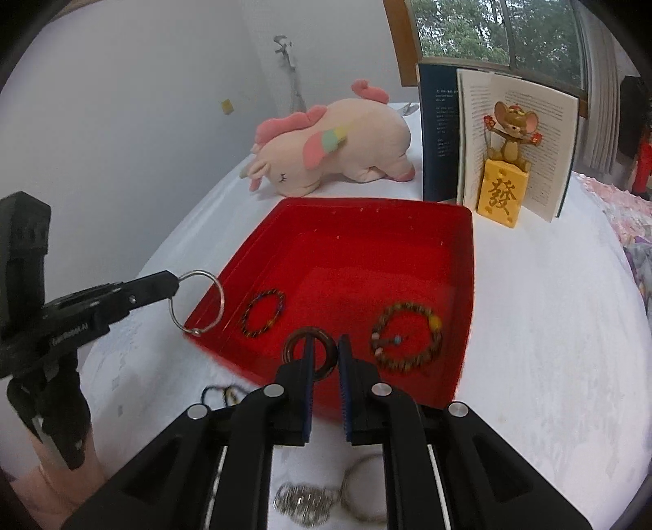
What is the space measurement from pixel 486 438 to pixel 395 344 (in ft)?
0.583

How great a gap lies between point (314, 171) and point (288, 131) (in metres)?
0.088

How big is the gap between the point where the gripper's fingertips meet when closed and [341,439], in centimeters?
11.6

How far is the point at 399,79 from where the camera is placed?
1228mm

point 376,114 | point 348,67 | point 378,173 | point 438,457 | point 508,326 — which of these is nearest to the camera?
point 438,457

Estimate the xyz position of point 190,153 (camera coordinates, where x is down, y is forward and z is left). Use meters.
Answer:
(-0.670, 1.090, 0.727)

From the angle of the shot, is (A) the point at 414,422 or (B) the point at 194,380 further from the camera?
(B) the point at 194,380

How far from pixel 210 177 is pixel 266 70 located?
0.955 m

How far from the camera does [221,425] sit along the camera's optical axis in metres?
0.067

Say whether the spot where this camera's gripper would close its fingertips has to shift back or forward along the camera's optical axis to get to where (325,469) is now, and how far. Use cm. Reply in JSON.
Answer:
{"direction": "forward", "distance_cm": 3.8}

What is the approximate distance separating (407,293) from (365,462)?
17.7 centimetres

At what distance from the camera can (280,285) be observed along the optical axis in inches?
12.63

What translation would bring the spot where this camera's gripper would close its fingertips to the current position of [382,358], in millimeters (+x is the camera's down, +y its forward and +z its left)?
(37, 89, -51)

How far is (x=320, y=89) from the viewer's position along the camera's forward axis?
4.561ft

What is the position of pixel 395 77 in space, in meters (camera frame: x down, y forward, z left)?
(-1.333, 1.218, -0.464)

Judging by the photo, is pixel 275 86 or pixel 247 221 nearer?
pixel 247 221

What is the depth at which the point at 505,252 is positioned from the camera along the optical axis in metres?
0.261

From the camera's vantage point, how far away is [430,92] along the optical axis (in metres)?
0.227

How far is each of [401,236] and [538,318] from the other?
196 mm

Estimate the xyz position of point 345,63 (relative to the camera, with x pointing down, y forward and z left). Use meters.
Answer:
(-1.429, 1.208, -0.132)

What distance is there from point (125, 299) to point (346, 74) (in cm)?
182.0

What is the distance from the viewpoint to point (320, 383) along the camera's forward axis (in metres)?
0.223

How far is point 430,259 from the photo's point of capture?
28.5cm

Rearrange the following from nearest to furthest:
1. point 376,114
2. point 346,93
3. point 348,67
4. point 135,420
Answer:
point 135,420 → point 376,114 → point 348,67 → point 346,93

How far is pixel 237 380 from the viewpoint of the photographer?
246 mm

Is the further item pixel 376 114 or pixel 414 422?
pixel 376 114

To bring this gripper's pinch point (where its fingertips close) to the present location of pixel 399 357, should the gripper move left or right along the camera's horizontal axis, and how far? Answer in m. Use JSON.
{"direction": "right", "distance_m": 0.068}
